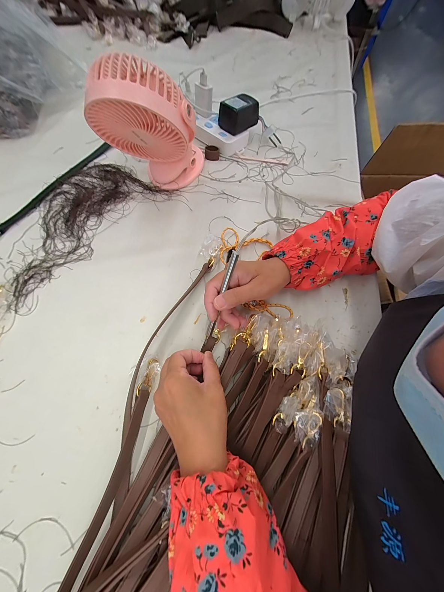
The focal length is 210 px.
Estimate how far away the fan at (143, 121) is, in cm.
33.8
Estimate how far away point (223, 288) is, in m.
0.267
